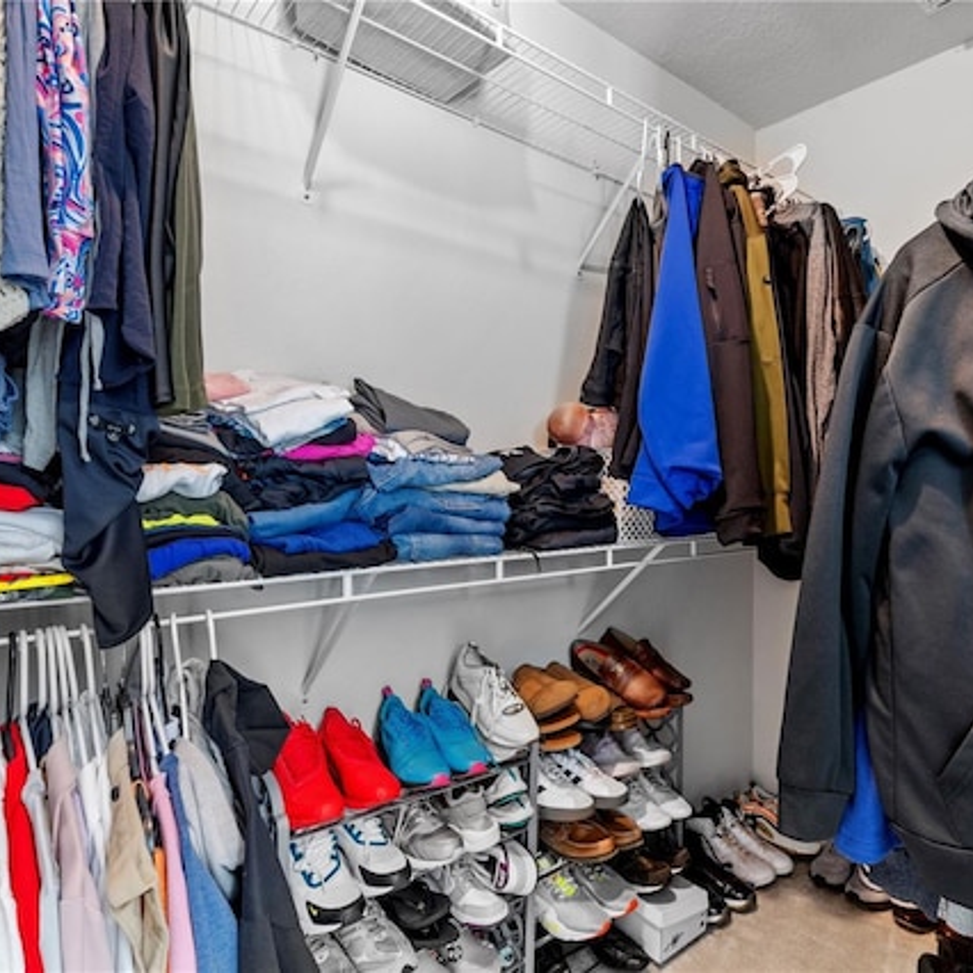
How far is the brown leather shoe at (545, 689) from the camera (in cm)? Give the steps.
Opposite edges: (523, 665), (557, 716)
True size across the view ≈ 15.0 cm
Apparent size = √((557 − 523)² + (716 − 665)²) = 61 px
Focal length ≈ 630 px
Distance = focal length × true size / apparent size = 630 × 15.0 / 61 = 154.9 cm
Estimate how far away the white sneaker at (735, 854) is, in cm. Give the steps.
Opposite edges: (687, 821), (770, 884)
True size across the view ≈ 32.0 cm
Apparent size = √((770 − 687)² + (884 − 821)²) = 104 px
Distance = focal length × true size / apparent size = 630 × 32.0 / 104 = 193.8 cm
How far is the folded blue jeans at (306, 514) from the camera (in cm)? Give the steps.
Opposite edges: (248, 528), (358, 502)
True size across the view ≈ 19.4 cm
Apparent size = √((358 − 248)² + (528 − 502)²) = 113 px
Distance = focal length × true size / apparent size = 630 × 19.4 / 113 = 108.2 cm
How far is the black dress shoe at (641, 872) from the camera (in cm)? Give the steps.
Opposite edges: (619, 852), (661, 890)
True size across the view ≈ 15.0 cm
Apparent size = √((661 − 619)² + (890 − 852)²) = 57 px
Distance = focal length × true size / apparent size = 630 × 15.0 / 57 = 165.8 cm
